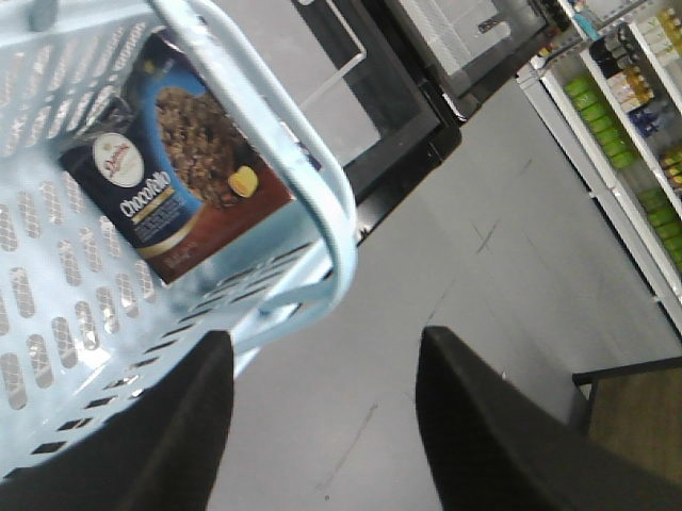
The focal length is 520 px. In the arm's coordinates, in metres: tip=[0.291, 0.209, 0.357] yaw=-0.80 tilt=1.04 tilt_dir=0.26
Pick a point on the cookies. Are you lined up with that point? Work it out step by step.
Cookies: at (176, 160)
Where the gripper would land, going straight down: (330, 363)
Offset right in the picture ≈ 0.040 m, ignoring height (the point only appears left of the landing spot because of the viewpoint)
Offset up in the picture ≈ 0.182 m
Picture right, in the arm's axes = (cos(yaw), sin(yaw)) = (cos(-0.80), sin(-0.80)) = (0.697, -0.717)
Picture up, in the arm's axes = (-sin(yaw), cos(yaw)) = (0.717, 0.697)
Move = offset right * picture right + offset up * picture up = 0.040 * (0.697, -0.717) + 0.182 * (0.717, 0.697) = (0.158, 0.098) m
Target = tip + move = (0.291, 0.209) + (0.158, 0.098) = (0.449, 0.307) m
Distance to move = sqrt(0.158^2 + 0.098^2) = 0.186 m
Lined up (within 0.02 m)? 0.186 >= 0.02, so no
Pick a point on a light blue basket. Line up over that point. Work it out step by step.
Light blue basket: at (64, 289)
Where the gripper would land, going straight down: (330, 363)
Offset right in the picture ≈ 0.010 m, ignoring height (the point only appears left of the landing spot because of the viewpoint)
Offset up in the picture ≈ 0.106 m
Picture right, in the arm's axes = (cos(yaw), sin(yaw)) = (cos(-0.80), sin(-0.80)) = (0.697, -0.717)
Picture up, in the arm's axes = (-sin(yaw), cos(yaw)) = (0.717, 0.697)
Move = offset right * picture right + offset up * picture up = 0.010 * (0.697, -0.717) + 0.106 * (0.717, 0.697) = (0.083, 0.067) m
Target = tip + move = (0.291, 0.209) + (0.083, 0.067) = (0.374, 0.276) m
Distance to move = sqrt(0.083^2 + 0.067^2) = 0.107 m
Lined up before moving (within 0.02 m)? 0.107 >= 0.02, so no
